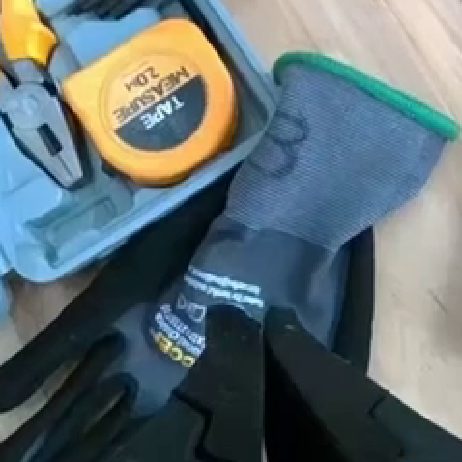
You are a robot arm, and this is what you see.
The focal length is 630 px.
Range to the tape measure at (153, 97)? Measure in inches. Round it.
9
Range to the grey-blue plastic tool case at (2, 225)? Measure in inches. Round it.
10
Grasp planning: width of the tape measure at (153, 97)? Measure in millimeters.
57
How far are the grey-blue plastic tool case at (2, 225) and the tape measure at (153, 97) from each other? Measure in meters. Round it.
0.08
